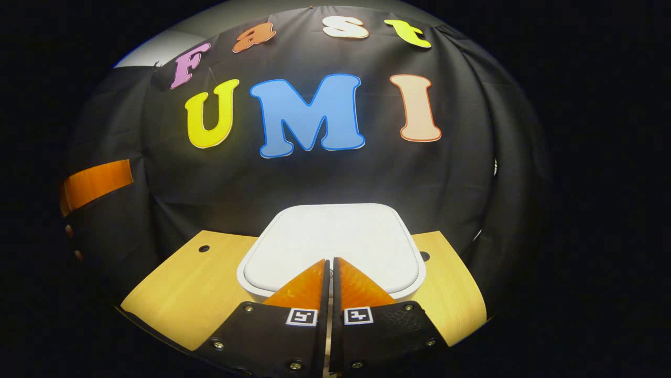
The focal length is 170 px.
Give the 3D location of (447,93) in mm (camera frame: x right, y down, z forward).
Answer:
(420, -405, 387)

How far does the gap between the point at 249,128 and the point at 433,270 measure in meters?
0.771

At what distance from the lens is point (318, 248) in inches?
7.48

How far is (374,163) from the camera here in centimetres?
49.3

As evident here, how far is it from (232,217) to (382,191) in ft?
1.844

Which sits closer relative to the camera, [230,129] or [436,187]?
[230,129]

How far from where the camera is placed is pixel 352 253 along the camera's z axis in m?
0.179

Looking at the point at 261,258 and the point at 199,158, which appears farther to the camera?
the point at 199,158

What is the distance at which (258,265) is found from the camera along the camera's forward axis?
157mm

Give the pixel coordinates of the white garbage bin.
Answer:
[335,241]

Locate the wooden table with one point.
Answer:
(184, 288)

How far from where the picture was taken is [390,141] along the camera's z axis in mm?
468

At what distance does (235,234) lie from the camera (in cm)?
59.5

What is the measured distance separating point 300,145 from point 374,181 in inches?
10.15

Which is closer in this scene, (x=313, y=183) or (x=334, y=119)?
(x=334, y=119)

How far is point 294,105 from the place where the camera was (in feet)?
1.393

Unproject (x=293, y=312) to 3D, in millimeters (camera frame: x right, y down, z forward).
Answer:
(-19, 69, 63)

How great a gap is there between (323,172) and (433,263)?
49.6cm

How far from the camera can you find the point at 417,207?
0.552 meters
